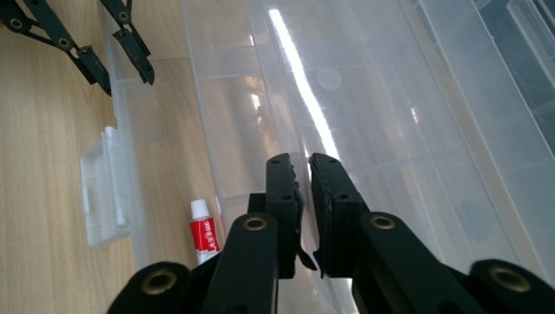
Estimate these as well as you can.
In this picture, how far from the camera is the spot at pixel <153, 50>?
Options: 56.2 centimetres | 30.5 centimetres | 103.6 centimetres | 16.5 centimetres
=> 30.5 centimetres
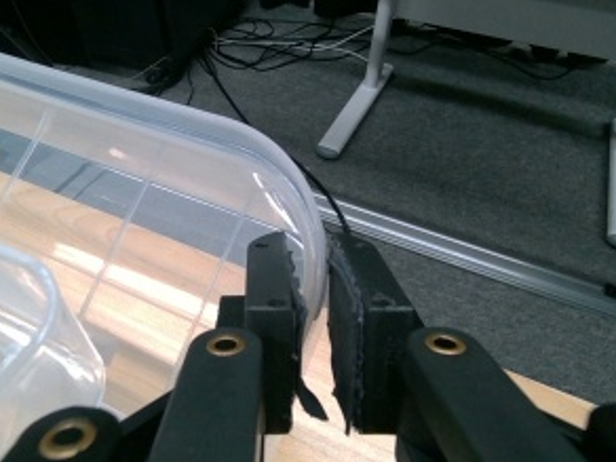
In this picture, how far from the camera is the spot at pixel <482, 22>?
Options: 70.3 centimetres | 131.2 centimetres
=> 131.2 centimetres
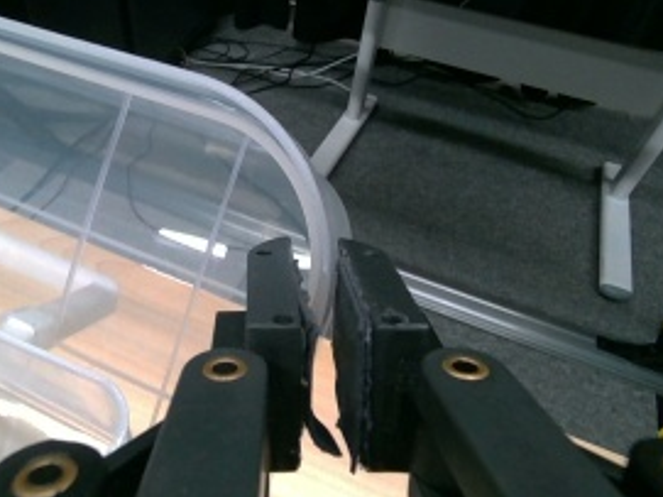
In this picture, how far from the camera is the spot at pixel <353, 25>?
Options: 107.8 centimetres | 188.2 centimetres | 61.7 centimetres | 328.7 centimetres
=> 188.2 centimetres
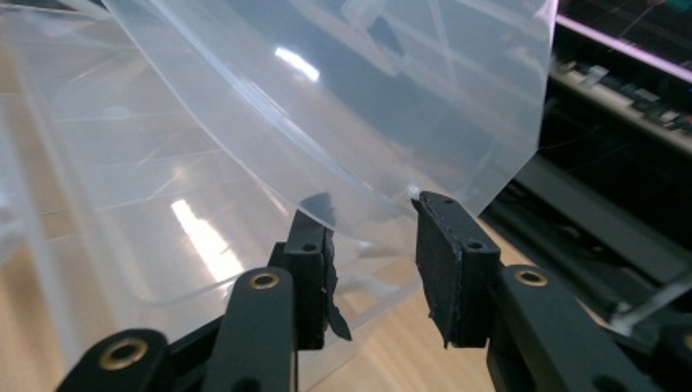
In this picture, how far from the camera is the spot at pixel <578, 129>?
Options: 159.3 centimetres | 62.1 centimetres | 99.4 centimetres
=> 159.3 centimetres
